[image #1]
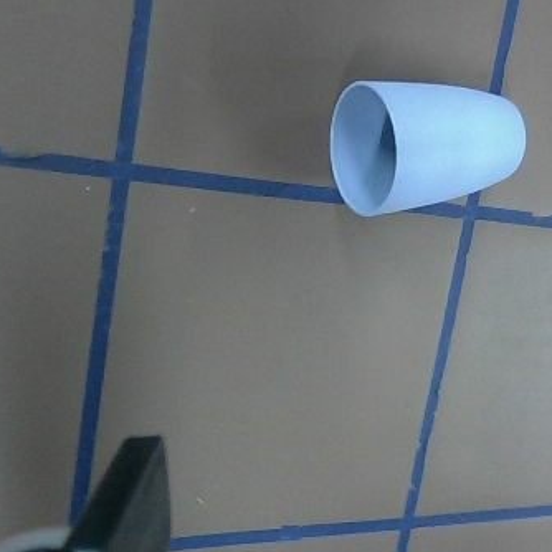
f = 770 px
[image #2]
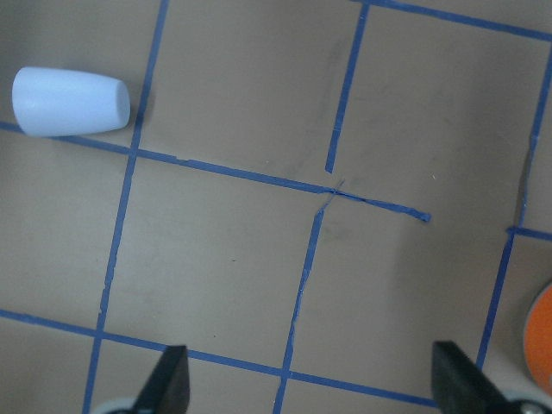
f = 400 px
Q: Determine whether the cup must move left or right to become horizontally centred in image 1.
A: Left
